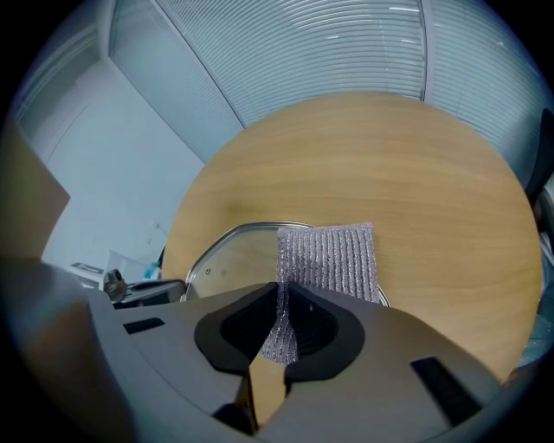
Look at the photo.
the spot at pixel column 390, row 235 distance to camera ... 0.122 m
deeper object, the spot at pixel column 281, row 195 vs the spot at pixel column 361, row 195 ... the spot at pixel column 281, row 195
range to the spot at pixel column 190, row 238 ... 0.262 m
